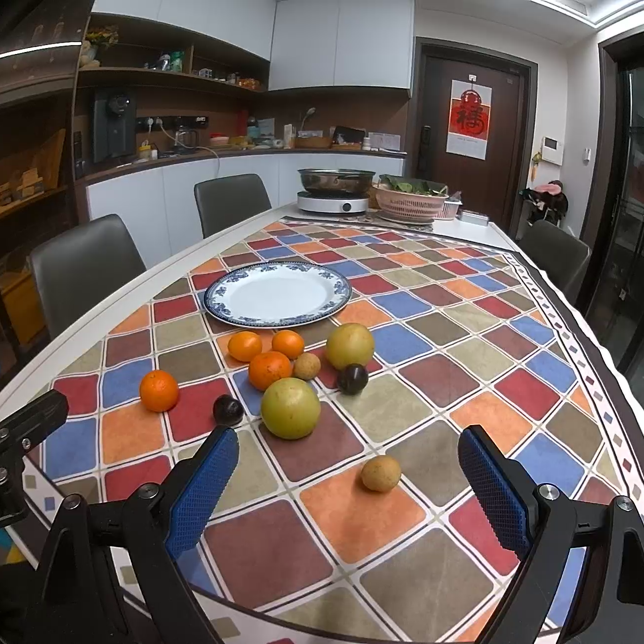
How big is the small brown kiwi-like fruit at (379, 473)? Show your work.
Real span ≈ 2.9 cm
Endpoints: (360, 473), (401, 473)
Span in pixels = 401 − 360 = 41 px
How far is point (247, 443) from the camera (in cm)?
23.5
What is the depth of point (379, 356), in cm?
34.4
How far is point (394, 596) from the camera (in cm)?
14.0
